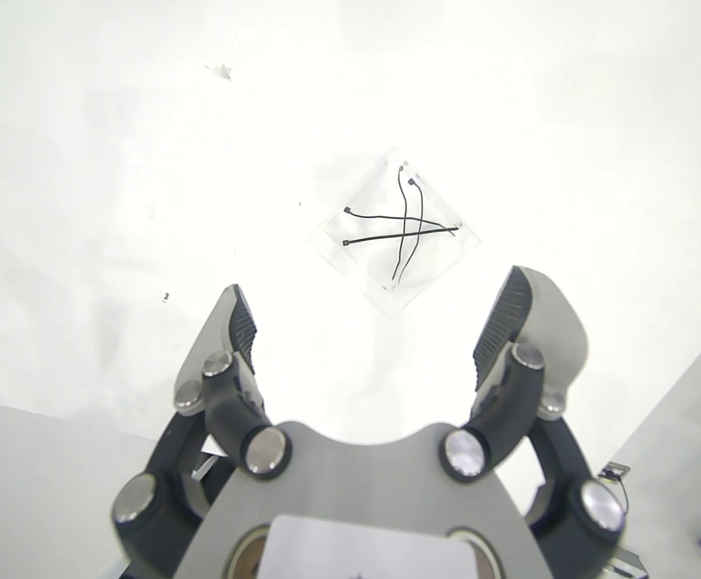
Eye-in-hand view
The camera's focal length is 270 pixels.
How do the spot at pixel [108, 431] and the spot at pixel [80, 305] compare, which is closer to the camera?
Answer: the spot at pixel [80, 305]
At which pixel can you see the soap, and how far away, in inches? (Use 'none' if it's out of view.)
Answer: none
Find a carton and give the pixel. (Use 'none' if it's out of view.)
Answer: none
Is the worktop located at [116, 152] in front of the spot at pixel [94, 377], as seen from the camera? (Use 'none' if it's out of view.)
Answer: yes
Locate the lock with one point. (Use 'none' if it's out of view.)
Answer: none
